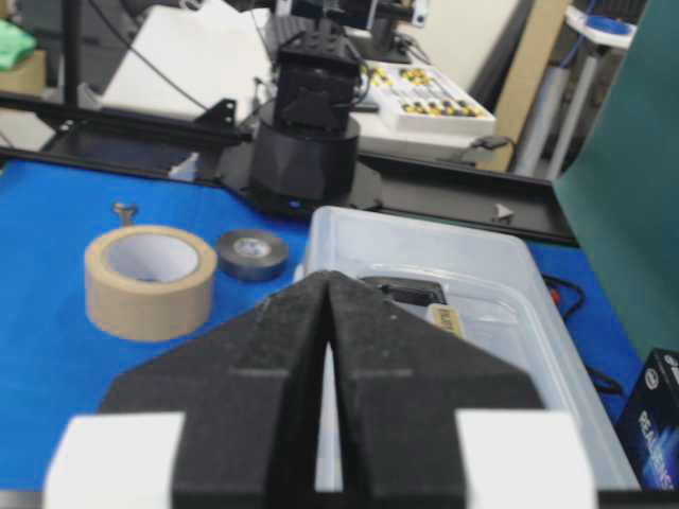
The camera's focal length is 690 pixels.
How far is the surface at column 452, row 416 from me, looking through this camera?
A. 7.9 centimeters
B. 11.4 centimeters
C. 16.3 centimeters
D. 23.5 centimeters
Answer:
A
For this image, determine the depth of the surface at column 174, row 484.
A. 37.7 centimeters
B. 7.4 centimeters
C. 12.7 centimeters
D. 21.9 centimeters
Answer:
B
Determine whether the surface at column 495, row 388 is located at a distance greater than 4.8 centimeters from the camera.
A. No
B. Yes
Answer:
B
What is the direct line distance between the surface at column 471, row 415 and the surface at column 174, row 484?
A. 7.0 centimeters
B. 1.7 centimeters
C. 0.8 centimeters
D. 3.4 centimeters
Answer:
D
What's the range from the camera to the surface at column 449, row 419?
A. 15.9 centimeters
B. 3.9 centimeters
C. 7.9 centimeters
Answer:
C
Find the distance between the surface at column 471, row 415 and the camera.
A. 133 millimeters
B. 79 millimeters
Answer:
B
